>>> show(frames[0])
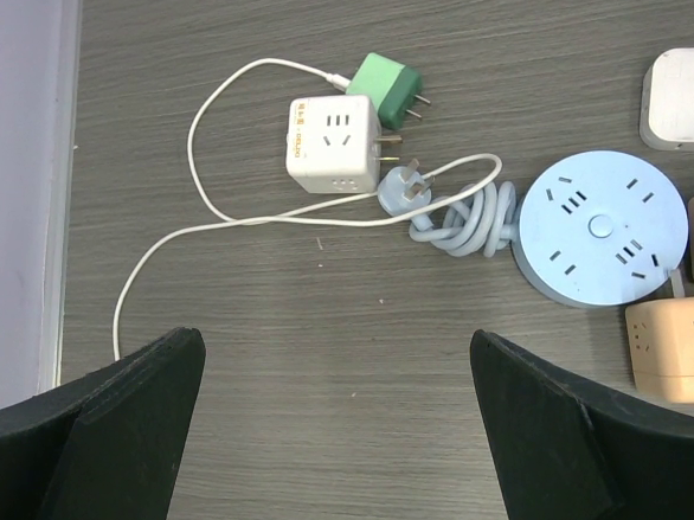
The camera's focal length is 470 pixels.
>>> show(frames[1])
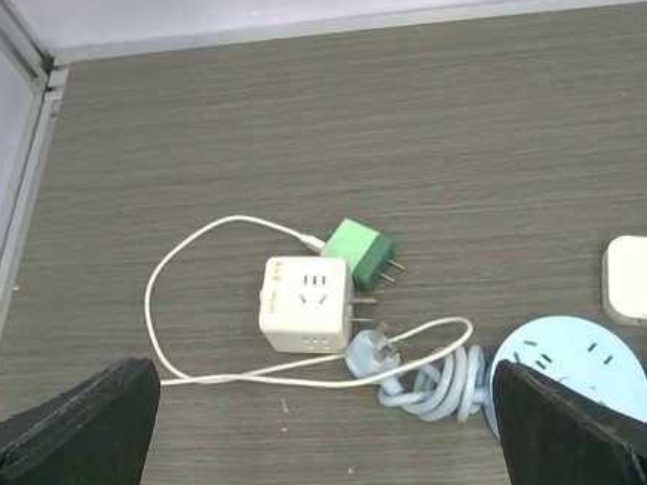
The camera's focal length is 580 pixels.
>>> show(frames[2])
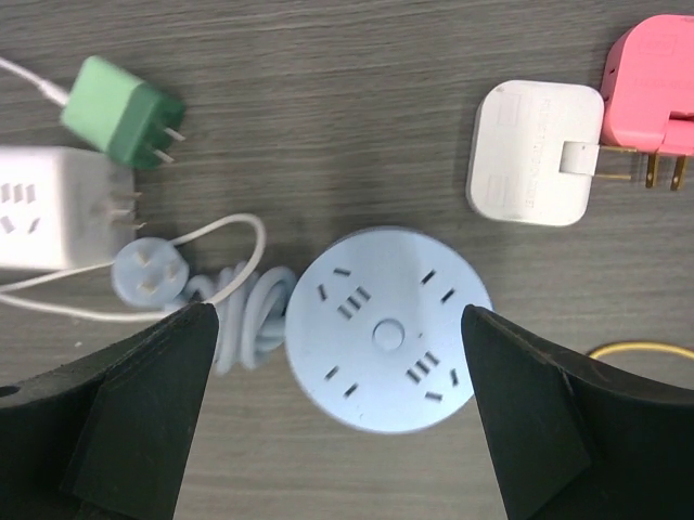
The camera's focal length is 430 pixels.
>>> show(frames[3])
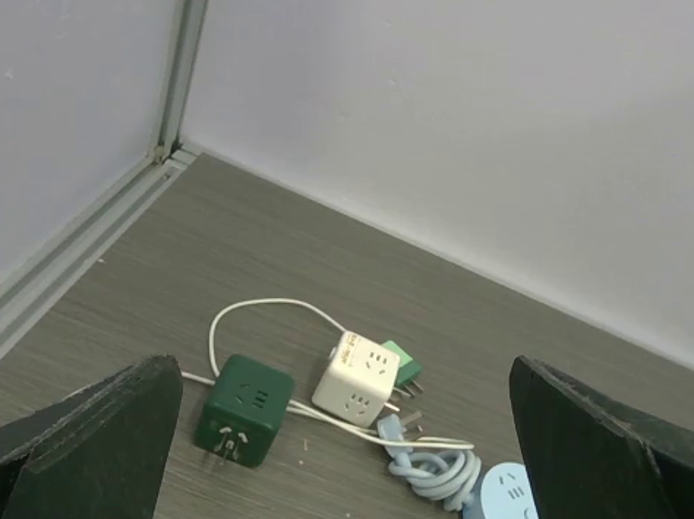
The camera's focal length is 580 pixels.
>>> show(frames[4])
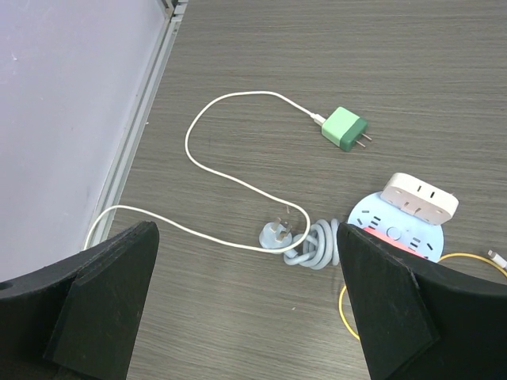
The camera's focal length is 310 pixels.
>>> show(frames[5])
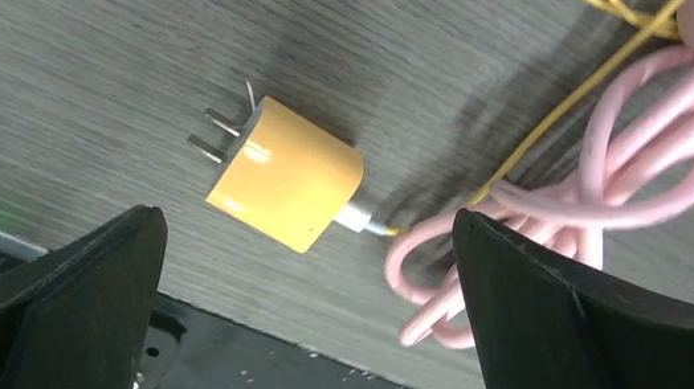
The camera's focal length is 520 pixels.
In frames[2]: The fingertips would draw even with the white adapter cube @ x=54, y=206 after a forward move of 0.058 meters.
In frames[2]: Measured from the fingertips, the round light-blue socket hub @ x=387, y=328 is 0.057 meters away.
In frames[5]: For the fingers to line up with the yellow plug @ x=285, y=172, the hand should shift 0.008 meters left.
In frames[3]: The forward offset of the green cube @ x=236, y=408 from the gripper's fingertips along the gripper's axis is 0.122 meters.
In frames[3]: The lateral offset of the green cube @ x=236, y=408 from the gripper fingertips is 0.082 meters left.
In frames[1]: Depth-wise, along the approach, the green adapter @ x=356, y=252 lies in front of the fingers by 0.224 meters.
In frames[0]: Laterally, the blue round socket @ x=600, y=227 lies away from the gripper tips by 0.164 meters right.
